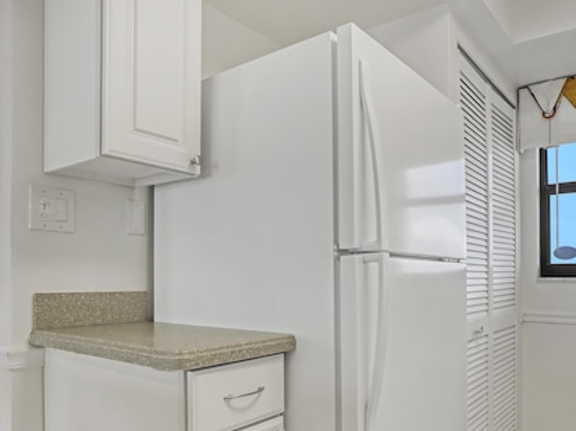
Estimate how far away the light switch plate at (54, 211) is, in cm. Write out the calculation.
Edge pixels: (51, 187), (51, 231)
Actual size ≈ 13.7 cm
Size in the image = 231 − 187 = 44 px
Focal length ≈ 500 px
Depth = focal length × actual size ÷ size in the image = 500 × 13.7 ÷ 44 = 155.7 cm
